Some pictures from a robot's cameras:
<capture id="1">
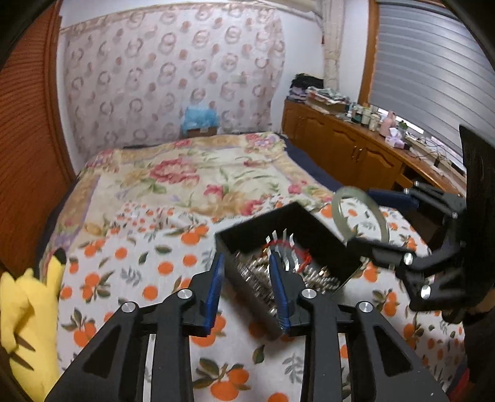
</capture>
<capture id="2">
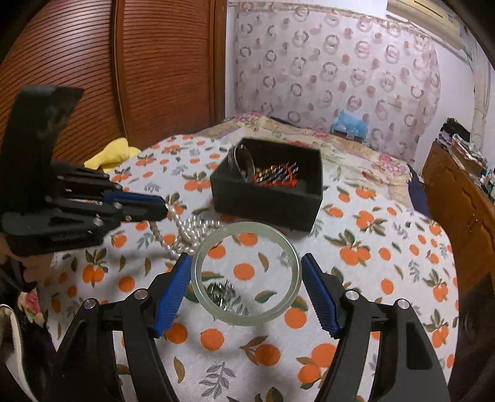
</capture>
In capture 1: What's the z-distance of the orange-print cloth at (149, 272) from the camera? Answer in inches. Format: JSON {"value_in": 8.5}
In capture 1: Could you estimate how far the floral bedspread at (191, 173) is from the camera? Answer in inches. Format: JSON {"value_in": 36.4}
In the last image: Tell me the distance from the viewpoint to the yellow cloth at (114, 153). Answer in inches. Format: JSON {"value_in": 21.4}
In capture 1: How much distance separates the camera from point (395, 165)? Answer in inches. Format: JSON {"value_in": 38.0}
